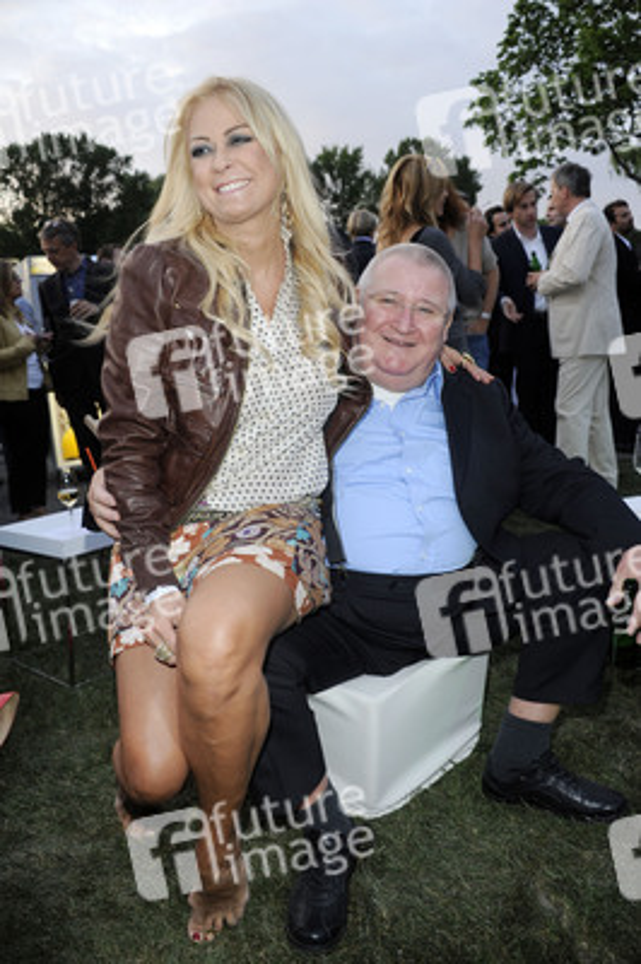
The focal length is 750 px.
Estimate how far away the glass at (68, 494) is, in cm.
240.0
